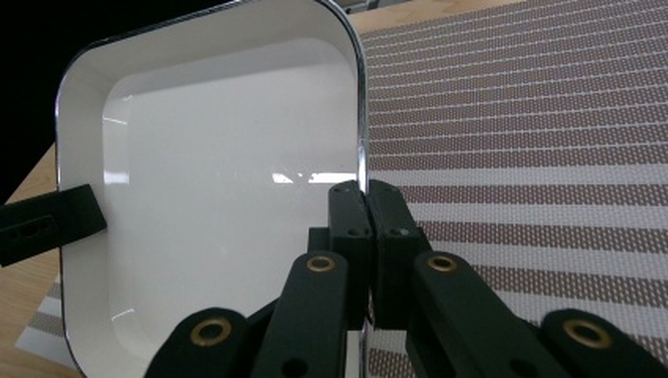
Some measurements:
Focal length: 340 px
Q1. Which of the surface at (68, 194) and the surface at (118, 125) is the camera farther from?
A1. the surface at (118, 125)

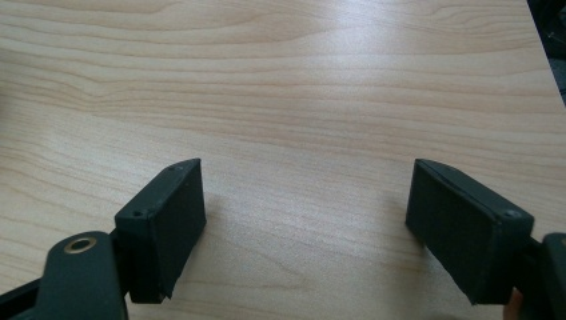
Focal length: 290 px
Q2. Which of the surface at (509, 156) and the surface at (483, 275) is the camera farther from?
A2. the surface at (509, 156)

